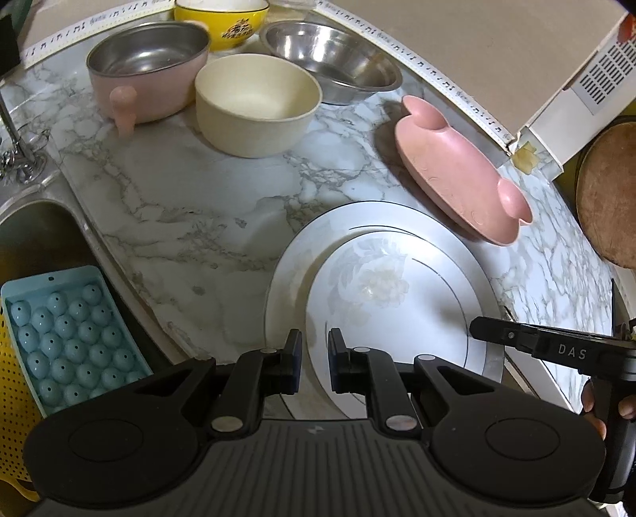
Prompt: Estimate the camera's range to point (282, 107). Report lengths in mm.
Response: 278 mm

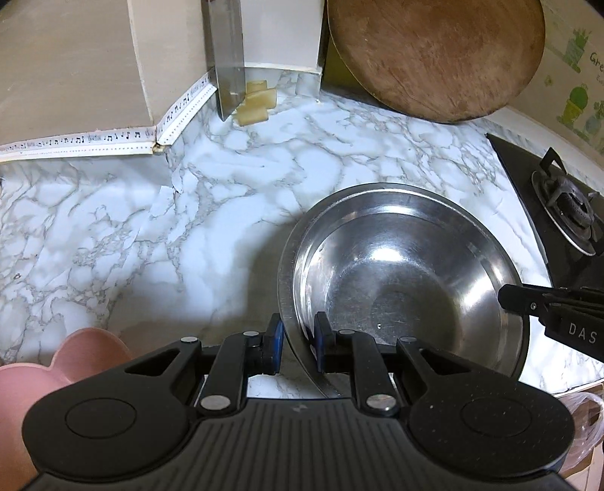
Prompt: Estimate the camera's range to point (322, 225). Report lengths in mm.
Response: 190 mm

